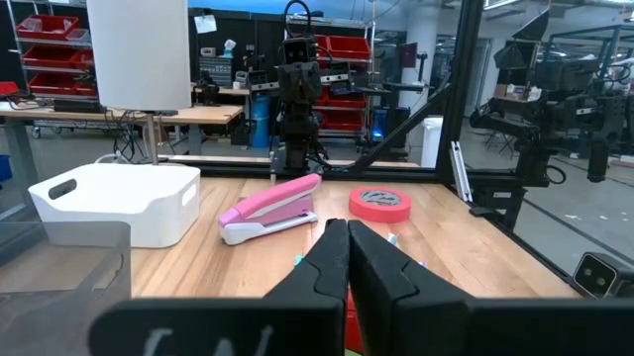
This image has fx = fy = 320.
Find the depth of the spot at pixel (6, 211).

approx. 2.33 metres

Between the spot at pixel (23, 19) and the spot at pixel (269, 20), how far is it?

approx. 3.36 metres

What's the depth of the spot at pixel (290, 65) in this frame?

approx. 0.55 metres

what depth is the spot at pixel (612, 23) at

approx. 4.27 metres

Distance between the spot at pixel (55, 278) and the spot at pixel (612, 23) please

approx. 6.18 metres

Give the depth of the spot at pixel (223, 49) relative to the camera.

approx. 4.94 metres

